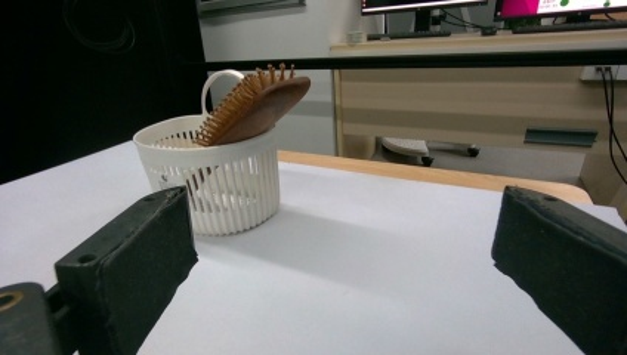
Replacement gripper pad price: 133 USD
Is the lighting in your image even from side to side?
No, the upper left is very dark while the rest is reasonably well lit.
The basket seen at <215, 181>: less than 0.19 m from camera?
No
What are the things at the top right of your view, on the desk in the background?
They are computer monitors, only partly in view.
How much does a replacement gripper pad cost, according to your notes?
A replacement gripper pad costs 133 USD.
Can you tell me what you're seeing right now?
I see a white slotted basket holding a wooden hairbrush on a white tabletop, with my dark gripper fingers on either side and a desk with monitors in the background.
Estimate how far from the lens point <135, 330> is.
0.068 m
